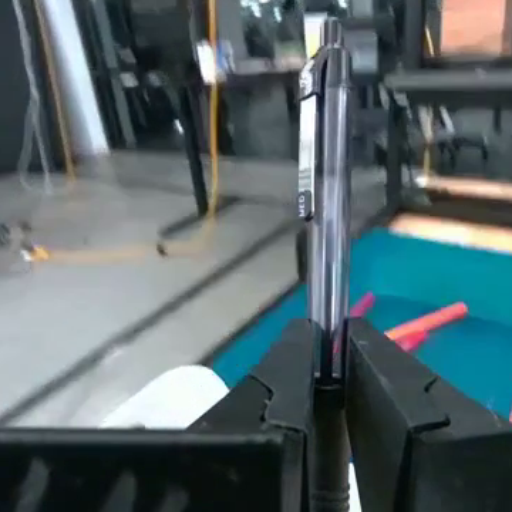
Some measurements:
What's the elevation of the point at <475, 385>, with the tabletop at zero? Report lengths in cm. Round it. 0 cm
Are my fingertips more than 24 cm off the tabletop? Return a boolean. false
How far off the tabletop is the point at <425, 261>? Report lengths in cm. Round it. 4 cm
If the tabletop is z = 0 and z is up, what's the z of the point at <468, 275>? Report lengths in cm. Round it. 3 cm
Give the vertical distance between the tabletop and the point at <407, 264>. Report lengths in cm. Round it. 3 cm
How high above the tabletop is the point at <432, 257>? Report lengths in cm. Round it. 4 cm
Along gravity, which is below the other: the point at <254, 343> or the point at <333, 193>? the point at <254, 343>
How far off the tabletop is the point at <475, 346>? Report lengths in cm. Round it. 0 cm
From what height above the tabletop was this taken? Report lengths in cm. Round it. 25 cm
